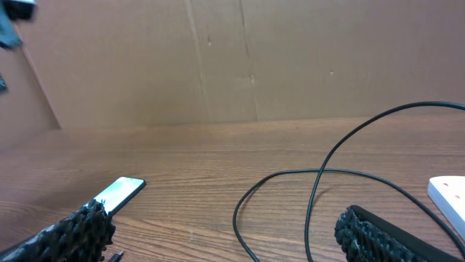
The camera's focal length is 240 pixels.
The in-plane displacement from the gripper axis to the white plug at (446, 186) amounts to 26.8 cm to the right and 11.4 cm down.
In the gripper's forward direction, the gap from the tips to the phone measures 28.3 cm.
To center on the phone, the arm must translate left.
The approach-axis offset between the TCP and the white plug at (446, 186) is 16.5 cm.
